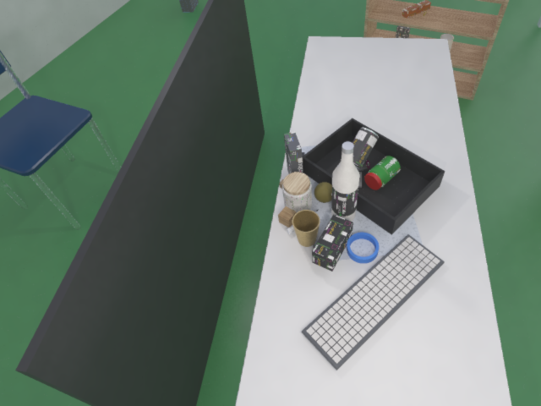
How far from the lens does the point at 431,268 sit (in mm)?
1113

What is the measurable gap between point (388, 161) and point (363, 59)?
0.69m

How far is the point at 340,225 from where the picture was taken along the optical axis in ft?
3.83

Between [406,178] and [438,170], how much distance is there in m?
0.11

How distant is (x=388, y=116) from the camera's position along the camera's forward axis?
1.53m

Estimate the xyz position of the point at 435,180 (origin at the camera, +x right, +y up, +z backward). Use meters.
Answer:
(0.512, 0.069, -1.224)

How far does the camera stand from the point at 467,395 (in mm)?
926

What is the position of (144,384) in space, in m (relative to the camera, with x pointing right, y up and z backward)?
(-0.349, -0.503, -1.151)

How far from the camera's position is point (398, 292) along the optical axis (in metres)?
1.08

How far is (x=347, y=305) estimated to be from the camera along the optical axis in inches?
42.23

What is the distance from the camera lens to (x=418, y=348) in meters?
1.00

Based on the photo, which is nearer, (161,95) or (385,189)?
(161,95)

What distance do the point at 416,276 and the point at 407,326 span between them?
14.3 centimetres

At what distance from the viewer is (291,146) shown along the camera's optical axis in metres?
1.24

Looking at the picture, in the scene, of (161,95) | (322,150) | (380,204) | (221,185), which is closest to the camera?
(161,95)

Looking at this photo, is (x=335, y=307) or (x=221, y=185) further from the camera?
(x=221, y=185)

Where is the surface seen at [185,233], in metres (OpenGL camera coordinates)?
(-0.281, -0.100, -1.368)

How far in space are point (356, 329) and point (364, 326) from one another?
0.02 meters

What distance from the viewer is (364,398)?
949 millimetres

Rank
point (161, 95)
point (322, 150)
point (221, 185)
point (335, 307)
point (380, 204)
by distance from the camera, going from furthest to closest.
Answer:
point (221, 185)
point (322, 150)
point (380, 204)
point (161, 95)
point (335, 307)

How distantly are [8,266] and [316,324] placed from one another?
1755 mm

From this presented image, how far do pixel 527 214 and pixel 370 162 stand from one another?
110.8 centimetres
